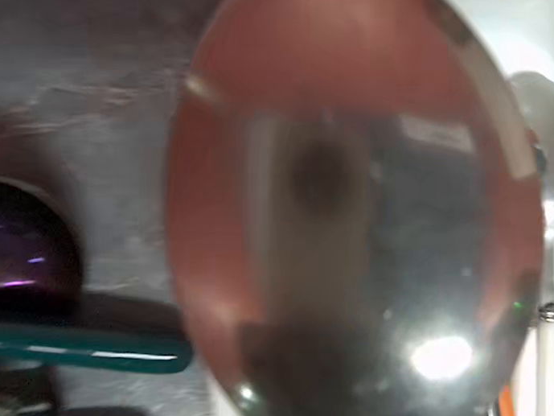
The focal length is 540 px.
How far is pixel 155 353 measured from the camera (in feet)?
0.638

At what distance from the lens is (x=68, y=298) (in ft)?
0.633

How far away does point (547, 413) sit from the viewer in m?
0.216

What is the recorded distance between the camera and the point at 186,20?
0.194 metres

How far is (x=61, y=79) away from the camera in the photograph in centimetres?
19.2

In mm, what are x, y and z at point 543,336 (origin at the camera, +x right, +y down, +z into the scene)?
(114, 52, 211)

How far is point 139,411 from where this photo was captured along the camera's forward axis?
8.27 inches

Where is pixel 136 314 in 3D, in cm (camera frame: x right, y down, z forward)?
(-4.6, 3.6, 20.5)

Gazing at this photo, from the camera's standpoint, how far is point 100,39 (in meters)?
0.192

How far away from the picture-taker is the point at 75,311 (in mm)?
198

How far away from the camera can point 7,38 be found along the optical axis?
7.46 inches
